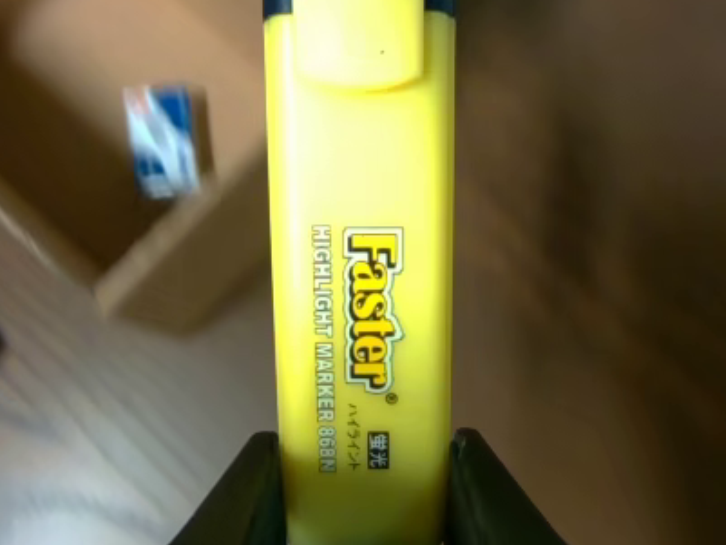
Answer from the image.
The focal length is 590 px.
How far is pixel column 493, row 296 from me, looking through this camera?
29.0 cm

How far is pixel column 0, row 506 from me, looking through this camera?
26.1 cm

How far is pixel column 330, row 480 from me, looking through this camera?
7.9 cm

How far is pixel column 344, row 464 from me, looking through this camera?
7.9 cm

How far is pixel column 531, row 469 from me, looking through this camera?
27.3 cm

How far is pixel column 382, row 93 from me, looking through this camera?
7.2 cm

